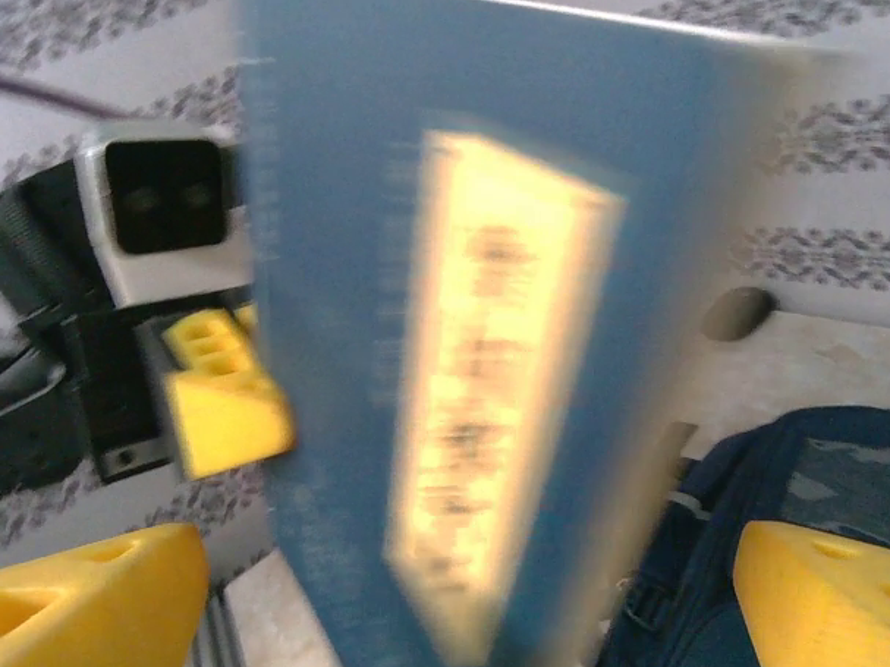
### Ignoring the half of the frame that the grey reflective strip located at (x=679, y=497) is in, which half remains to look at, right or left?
Left

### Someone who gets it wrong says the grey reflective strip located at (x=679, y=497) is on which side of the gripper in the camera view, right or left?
Left

